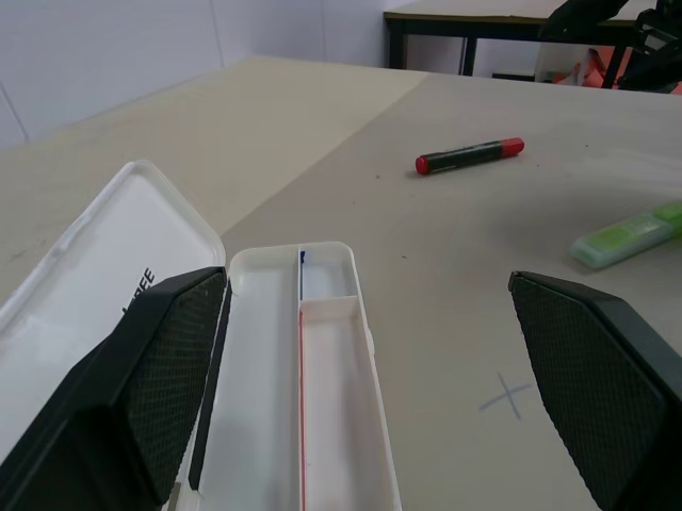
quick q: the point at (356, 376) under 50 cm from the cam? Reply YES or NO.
YES
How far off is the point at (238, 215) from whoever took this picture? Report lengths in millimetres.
approximately 371 mm
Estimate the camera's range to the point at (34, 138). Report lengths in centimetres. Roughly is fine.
approximately 56 cm
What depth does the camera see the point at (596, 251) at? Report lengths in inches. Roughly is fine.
approximately 12 in
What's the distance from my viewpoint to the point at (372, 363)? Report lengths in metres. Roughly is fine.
approximately 0.22 m
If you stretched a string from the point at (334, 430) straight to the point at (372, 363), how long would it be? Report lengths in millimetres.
approximately 40 mm
